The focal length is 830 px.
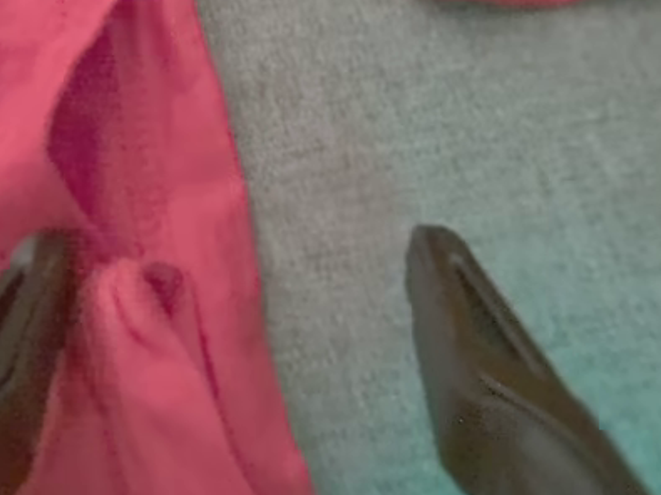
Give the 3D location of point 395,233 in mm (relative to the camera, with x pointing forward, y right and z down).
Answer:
(112, 8, -2)

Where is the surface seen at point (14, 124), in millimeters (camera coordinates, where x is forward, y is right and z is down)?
(107, -43, -17)

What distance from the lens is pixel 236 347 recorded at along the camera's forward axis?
10.1 centimetres

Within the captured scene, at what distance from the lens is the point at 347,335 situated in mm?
107

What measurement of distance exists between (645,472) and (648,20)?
0.066 meters

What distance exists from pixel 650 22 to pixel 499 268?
0.047m

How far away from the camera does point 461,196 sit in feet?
0.375

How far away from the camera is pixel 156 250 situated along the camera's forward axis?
10.6 cm

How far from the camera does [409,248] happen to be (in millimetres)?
104

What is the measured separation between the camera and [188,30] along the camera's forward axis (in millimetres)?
119

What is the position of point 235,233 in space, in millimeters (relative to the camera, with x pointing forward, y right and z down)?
(108, -13, -2)

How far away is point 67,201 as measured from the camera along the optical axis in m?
0.103

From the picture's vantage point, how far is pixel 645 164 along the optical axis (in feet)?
0.385

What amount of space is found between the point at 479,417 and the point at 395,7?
0.069 m

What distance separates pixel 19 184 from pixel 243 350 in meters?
0.035

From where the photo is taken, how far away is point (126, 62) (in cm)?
11.7

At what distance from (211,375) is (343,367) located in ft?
0.055

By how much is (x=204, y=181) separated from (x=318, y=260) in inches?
0.73
